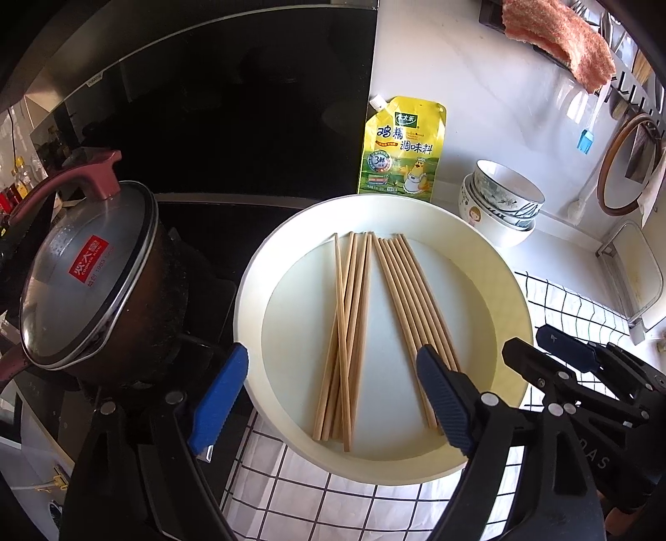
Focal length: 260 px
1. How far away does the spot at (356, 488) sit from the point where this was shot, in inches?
7.1
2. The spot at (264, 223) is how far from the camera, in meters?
0.353
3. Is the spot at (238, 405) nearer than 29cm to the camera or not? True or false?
True.
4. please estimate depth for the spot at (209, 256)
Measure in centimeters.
31.7
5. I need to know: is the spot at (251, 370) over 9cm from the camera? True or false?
True.
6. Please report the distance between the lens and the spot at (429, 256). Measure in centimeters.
30.7
